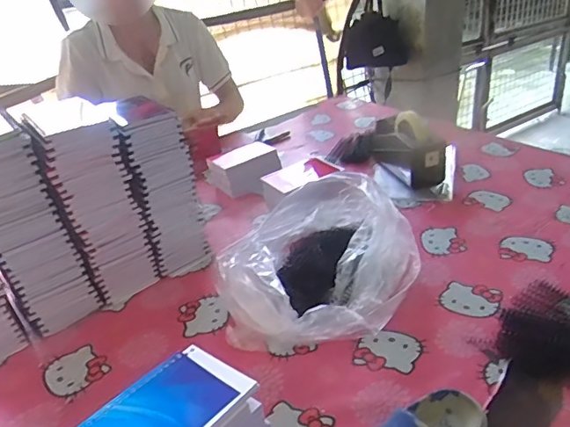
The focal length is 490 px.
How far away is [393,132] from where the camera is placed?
1.047 metres

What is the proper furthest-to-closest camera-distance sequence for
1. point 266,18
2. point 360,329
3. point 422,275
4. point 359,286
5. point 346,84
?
point 346,84 > point 266,18 > point 422,275 > point 359,286 > point 360,329

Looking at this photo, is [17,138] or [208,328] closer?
[17,138]

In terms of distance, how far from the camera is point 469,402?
0.522m

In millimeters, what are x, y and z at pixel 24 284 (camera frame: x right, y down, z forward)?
(-352, 96, 693)

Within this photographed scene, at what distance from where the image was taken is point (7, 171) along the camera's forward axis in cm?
64.5

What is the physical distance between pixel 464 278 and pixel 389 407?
10.30 inches

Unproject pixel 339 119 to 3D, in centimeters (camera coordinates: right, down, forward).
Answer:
(16.1, -27.6, 143.4)

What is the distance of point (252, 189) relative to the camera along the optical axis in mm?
1054

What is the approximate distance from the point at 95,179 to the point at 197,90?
855 mm

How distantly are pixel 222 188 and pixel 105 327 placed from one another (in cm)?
42.9

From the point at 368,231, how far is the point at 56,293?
1.516 ft

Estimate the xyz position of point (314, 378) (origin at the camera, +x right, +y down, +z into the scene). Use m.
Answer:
(0.037, 0.203, 0.606)

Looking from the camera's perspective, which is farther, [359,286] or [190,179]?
[190,179]

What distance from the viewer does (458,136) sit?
4.099 feet

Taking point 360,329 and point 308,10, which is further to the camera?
point 308,10

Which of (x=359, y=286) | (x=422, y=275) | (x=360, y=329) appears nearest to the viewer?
(x=360, y=329)

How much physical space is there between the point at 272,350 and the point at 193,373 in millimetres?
258

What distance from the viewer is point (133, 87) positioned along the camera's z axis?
1.322 meters

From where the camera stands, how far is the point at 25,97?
1.635 metres

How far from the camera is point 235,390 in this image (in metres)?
0.388

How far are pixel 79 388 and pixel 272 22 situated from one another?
1.794m

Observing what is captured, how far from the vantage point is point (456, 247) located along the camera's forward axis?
2.623 ft
